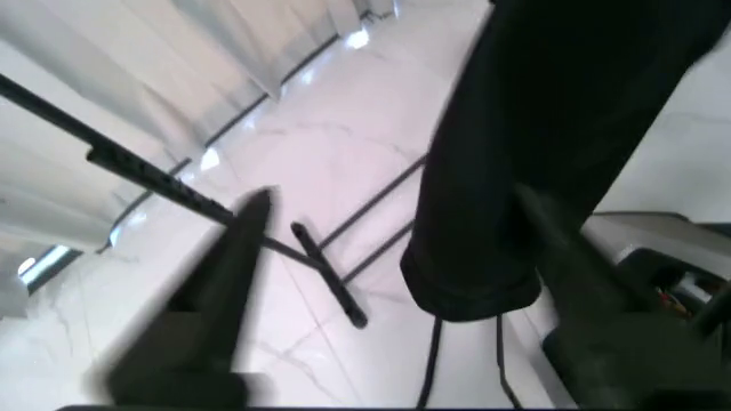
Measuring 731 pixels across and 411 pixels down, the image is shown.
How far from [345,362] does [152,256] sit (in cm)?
88.9

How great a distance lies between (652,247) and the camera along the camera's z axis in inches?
26.31

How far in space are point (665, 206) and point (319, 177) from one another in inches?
38.46

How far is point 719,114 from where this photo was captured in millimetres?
932

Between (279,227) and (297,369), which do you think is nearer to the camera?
(297,369)

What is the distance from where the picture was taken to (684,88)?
987mm

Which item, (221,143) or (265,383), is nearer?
(265,383)

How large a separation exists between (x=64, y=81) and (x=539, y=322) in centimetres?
140.4

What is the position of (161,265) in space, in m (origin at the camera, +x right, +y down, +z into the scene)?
(-0.755, 0.224, 1.384)

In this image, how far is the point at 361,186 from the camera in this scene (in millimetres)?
1219

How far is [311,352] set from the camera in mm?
1065

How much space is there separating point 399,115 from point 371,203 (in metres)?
0.332

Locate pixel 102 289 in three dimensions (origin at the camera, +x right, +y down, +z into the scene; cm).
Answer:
(-101.5, 32.6, 143.1)

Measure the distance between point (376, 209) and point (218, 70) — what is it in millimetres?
798

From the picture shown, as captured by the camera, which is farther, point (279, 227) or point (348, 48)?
point (348, 48)

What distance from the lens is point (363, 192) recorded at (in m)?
1.208

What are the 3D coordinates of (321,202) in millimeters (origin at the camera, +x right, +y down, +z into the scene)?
(-139, -11, 1249)

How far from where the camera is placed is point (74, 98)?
3.736 ft

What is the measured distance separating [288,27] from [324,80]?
23.2 cm

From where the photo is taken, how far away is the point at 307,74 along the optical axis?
58.99 inches

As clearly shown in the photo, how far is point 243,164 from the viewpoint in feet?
4.727
